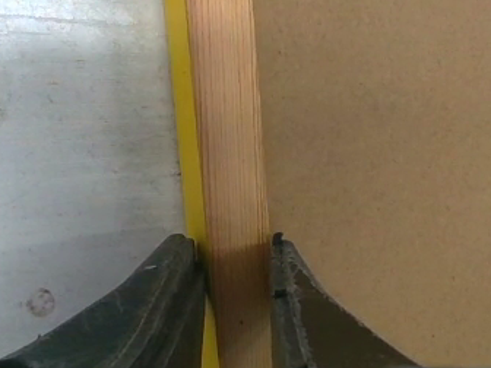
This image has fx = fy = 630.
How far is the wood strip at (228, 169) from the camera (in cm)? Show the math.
Real size ≈ 1.4 cm
Edge pixels: (203, 172), (263, 167)
Size in pixels = √((263 - 203)² + (172 - 167)²) = 60 px
Depth = focal length × real size / size in pixels = 630 × 1.4 / 60 = 14.7 cm
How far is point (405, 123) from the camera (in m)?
0.164
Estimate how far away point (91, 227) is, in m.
0.149
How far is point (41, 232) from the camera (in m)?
0.145
